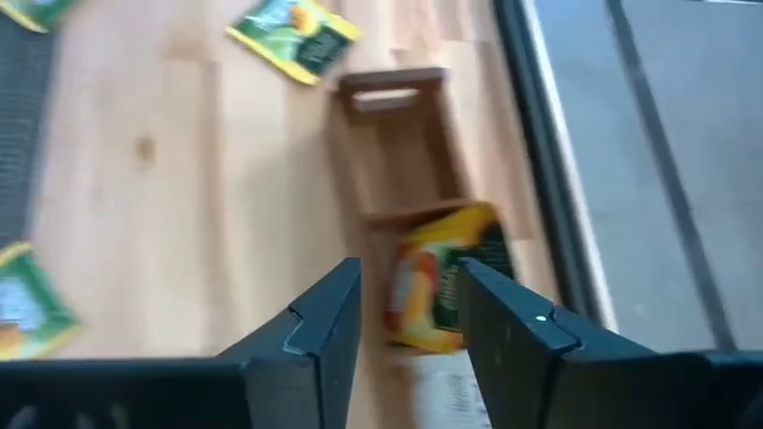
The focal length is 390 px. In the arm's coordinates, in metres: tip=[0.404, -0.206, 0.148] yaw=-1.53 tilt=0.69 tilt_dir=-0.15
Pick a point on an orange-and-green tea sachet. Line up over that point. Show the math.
Orange-and-green tea sachet: at (438, 290)
Where the gripper would land: (359, 310)
Gap right in the picture ≈ 0.036 m
Gap up in the picture ≈ 0.008 m
Picture right, in the arm's axes = (cos(yaw), sin(yaw)) = (cos(-1.53), sin(-1.53)) = (0.041, -0.999)
Picture up, in the arm's axes = (-sin(yaw), cos(yaw)) = (0.999, 0.041)
Move = gap right × picture right + gap up × picture up = 0.036 × (0.041, -0.999) + 0.008 × (0.999, 0.041) = (0.009, -0.036) m
New position = tip + move = (0.404, -0.206) + (0.009, -0.036) = (0.413, -0.242) m
Distance to move = √(0.009² + (-0.036)²) = 0.037 m
Lined up already (within 0.02 m)? 0.037 ≥ 0.02, so no
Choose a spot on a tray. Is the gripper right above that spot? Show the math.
Tray: at (399, 142)
Where the gripper would land: (359, 310)
Gap right in the picture ≈ 0.027 m
Gap up in the picture ≈ 0.118 m
Picture right, in the arm's axes = (cos(yaw), sin(yaw)) = (cos(-1.53), sin(-1.53)) = (0.041, -0.999)
Picture up, in the arm's axes = (-sin(yaw), cos(yaw)) = (0.999, 0.041)
Move = gap right × picture right + gap up × picture up = 0.027 × (0.041, -0.999) + 0.118 × (0.999, 0.041) = (0.119, -0.022) m
New position = tip + move = (0.404, -0.206) + (0.119, -0.022) = (0.523, -0.228) m
Distance to move = √(0.119² + (-0.022)²) = 0.121 m
Lined up (within 0.02 m)? 0.121 ≥ 0.02, so no
